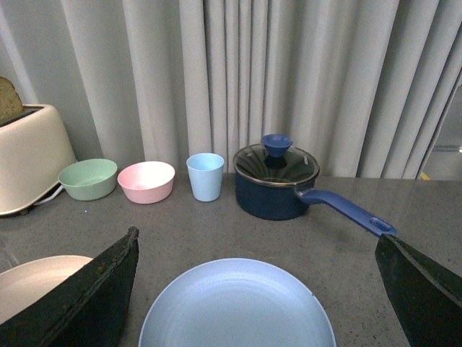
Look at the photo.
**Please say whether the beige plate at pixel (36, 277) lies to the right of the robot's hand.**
No

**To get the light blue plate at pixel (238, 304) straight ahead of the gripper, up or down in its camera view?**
Down

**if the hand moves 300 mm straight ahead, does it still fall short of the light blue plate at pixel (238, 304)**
No

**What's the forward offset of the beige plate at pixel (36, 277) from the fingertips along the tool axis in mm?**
Approx. 201 mm

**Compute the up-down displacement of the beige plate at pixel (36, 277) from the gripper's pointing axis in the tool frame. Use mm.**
257 mm down

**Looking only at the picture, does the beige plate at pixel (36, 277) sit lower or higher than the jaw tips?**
Lower

